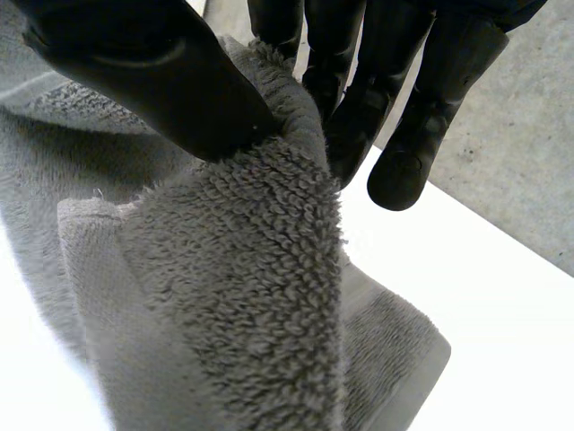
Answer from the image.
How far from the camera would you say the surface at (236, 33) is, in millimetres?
899 mm

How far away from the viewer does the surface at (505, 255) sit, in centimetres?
47.6 cm

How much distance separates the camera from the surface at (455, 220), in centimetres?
52.2 cm

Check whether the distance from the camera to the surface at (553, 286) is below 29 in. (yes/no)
yes

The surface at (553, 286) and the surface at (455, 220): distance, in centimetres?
14.4 cm

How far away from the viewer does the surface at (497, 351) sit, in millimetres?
295 mm

